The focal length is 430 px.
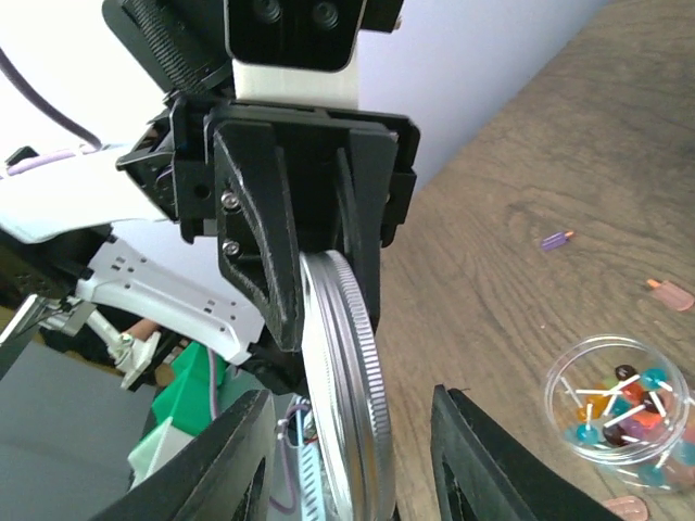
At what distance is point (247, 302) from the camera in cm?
50.9

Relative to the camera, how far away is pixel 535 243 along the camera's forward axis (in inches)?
18.34

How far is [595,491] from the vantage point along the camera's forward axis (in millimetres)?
295

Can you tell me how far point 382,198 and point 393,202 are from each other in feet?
0.182

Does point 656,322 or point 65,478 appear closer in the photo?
point 656,322

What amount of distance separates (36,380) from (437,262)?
170.2 cm

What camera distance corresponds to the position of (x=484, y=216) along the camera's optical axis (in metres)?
0.558

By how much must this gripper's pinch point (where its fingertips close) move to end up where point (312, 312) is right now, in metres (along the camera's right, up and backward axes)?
(-0.010, 0.021, -0.015)

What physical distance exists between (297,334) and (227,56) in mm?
161

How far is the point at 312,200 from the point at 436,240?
18.02 inches

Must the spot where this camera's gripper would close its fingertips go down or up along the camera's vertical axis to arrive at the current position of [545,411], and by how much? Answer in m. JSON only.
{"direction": "down", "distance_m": 0.093}

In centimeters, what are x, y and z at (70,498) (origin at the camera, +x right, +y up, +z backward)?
(-98.7, -85.5, -150.4)

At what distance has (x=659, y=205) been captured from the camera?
37.9 centimetres

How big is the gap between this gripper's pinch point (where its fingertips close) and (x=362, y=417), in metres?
0.003

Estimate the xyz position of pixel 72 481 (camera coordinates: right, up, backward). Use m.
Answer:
(-0.995, -0.805, -1.527)

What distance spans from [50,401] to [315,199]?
73.85 inches

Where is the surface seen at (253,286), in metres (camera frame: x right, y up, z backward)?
(-0.031, -0.009, -0.145)

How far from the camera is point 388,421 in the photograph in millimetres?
98

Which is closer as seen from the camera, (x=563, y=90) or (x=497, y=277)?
(x=497, y=277)

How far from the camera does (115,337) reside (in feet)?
4.550

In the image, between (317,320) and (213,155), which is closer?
(317,320)

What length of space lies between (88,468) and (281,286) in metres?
1.900

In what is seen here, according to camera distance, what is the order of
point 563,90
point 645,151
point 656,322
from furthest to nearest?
1. point 563,90
2. point 645,151
3. point 656,322

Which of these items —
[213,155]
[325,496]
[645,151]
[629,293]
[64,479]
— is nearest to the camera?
[213,155]

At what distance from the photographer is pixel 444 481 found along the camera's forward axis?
87 mm

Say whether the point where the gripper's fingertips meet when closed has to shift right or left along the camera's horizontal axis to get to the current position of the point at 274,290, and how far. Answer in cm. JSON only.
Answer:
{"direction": "left", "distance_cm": 2.2}

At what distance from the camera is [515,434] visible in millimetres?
362
